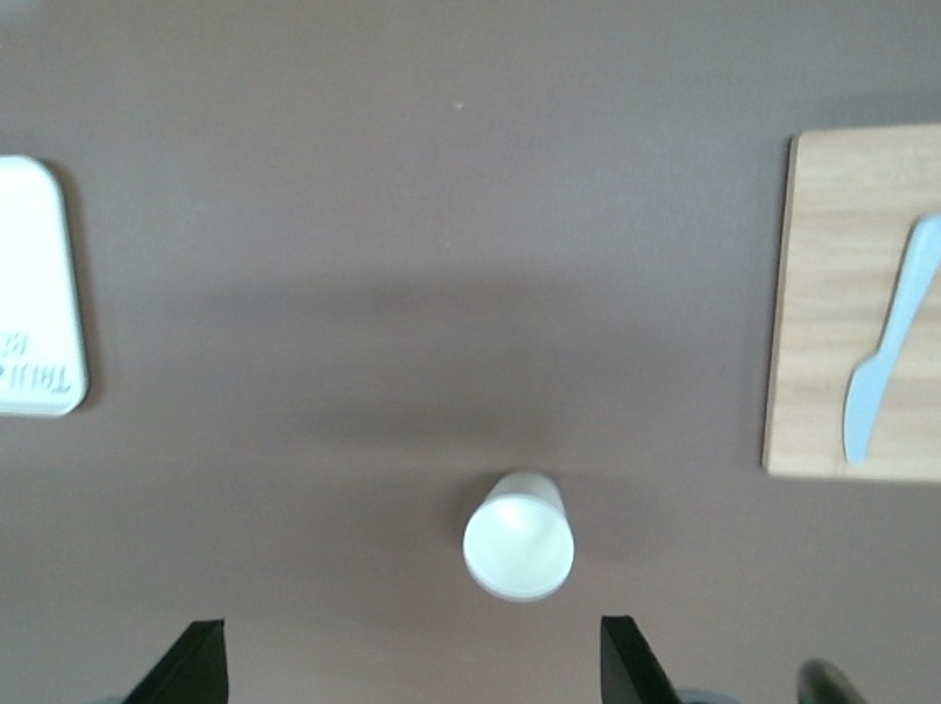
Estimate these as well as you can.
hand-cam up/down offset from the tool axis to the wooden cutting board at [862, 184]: 7in up
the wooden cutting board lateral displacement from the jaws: 11in right
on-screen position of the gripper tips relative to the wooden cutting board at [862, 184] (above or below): below
